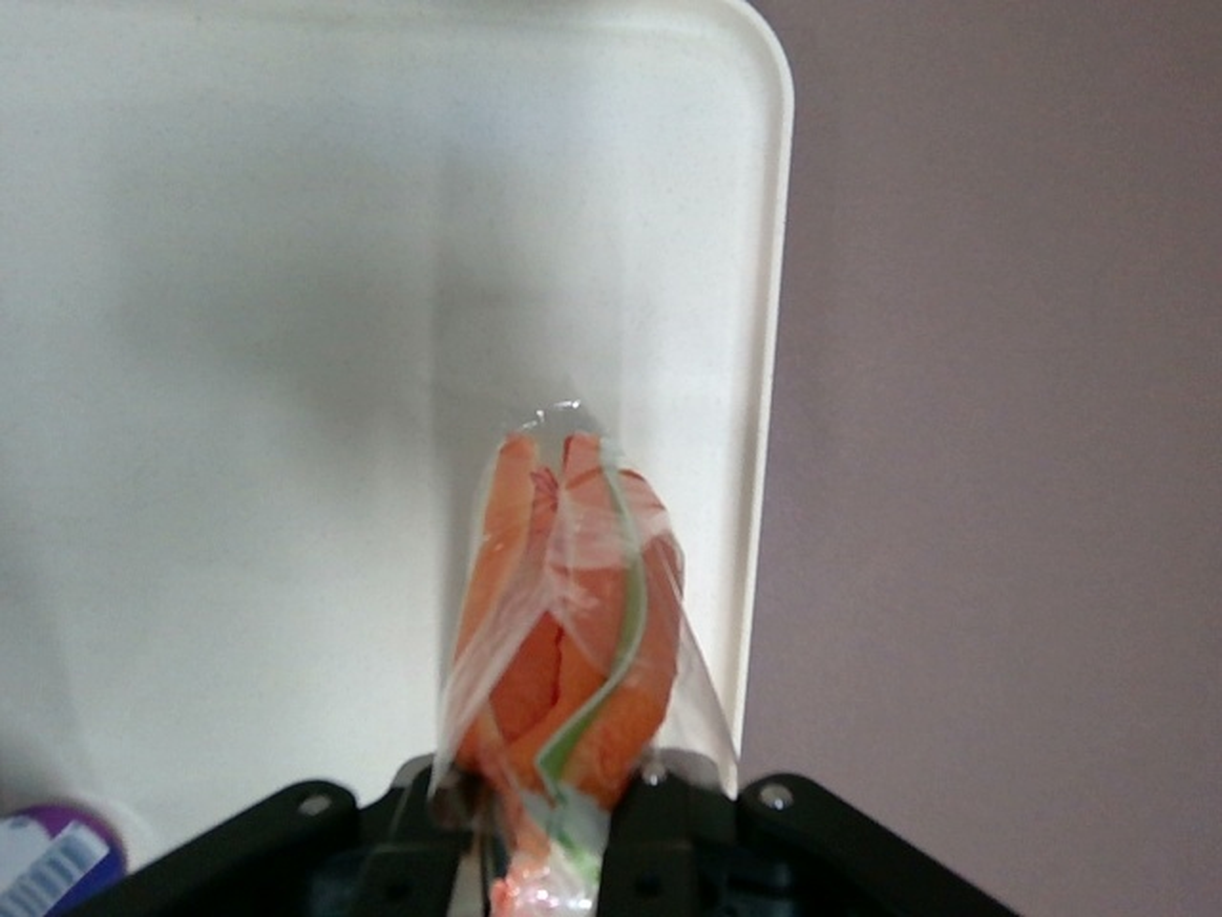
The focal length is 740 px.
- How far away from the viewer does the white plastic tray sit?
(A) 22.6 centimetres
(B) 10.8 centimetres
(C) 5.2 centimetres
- A
